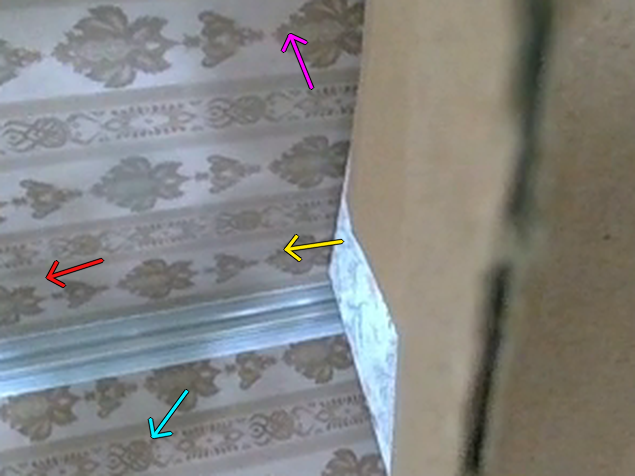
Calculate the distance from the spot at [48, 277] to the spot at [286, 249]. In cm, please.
20.9 centimeters
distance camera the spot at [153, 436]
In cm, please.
79.6 centimeters
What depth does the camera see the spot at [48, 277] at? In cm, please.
73.9 centimeters
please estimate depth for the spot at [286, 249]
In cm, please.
79.1 centimeters
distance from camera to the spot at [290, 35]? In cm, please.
56.6 centimeters
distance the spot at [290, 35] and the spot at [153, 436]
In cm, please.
41.7 centimeters
